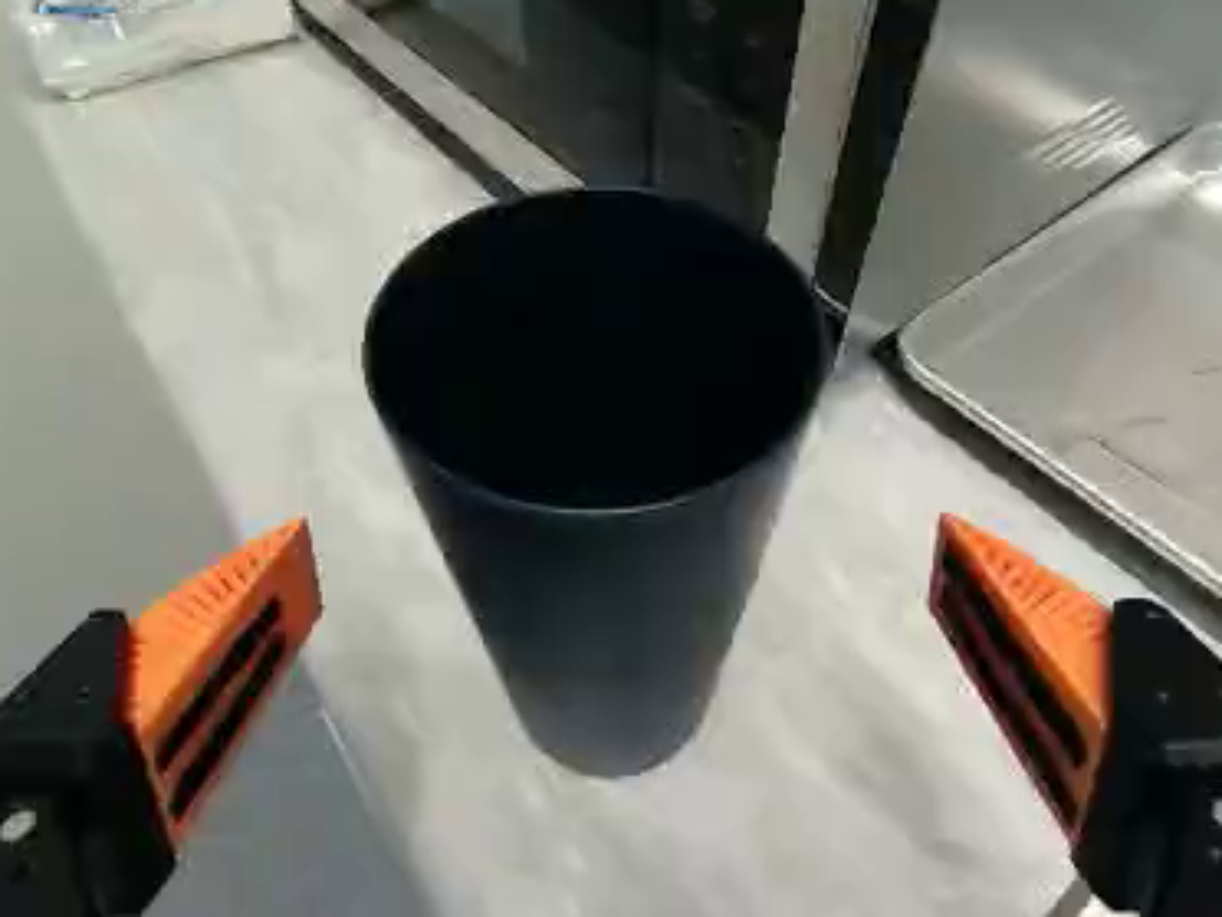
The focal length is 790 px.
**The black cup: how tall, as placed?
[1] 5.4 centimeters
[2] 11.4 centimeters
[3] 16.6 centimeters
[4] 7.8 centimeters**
3

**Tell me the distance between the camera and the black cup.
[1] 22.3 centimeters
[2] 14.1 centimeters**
1

